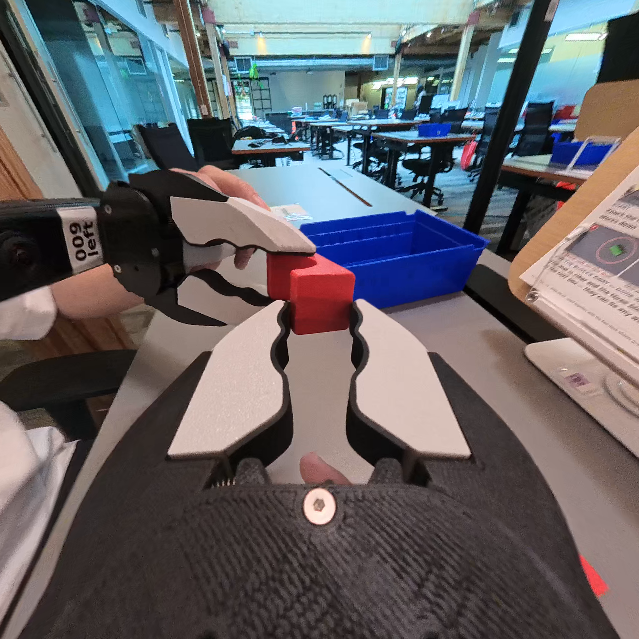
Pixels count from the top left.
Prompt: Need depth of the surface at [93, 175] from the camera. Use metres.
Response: Looks like 3.735 m.

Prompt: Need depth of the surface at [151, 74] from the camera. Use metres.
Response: Looks like 4.985 m.

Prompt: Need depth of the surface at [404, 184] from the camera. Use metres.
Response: Looks like 4.400 m.

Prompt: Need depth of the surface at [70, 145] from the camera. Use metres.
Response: Looks like 3.084 m.

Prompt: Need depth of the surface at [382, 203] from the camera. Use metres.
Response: Looks like 0.949 m.

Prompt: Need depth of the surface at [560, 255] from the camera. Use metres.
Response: Looks like 0.315 m.

